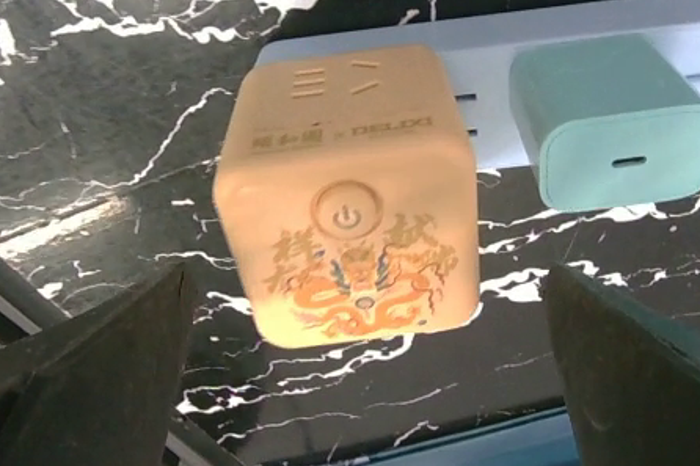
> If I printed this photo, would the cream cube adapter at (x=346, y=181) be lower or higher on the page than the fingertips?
In the photo, the cream cube adapter at (x=346, y=181) appears higher than the fingertips.
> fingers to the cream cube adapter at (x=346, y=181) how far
The cream cube adapter at (x=346, y=181) is located 3.1cm from the end effector's fingertips.
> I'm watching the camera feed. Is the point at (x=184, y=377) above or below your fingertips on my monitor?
The point at (x=184, y=377) appears below the fingertips in the picture.
